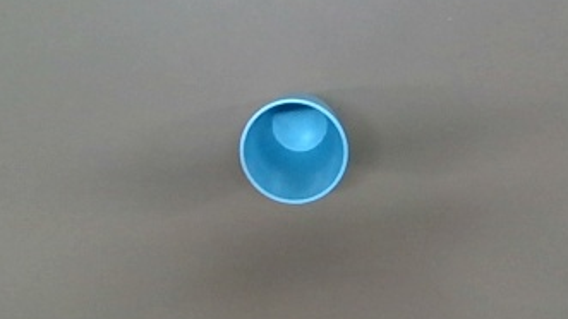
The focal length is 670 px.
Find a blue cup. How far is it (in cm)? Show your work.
Pixel: (296, 150)
Opposite edges: (241, 150), (347, 150)
Size in pixels = 347 - 241 = 106 px
Actual size: about 8.6 cm
Depth = focal length * actual size / size in pixels = 670 * 8.6 / 106 = 54.4 cm
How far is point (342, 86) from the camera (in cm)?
58.3
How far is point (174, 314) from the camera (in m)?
0.637
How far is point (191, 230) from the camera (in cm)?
61.5
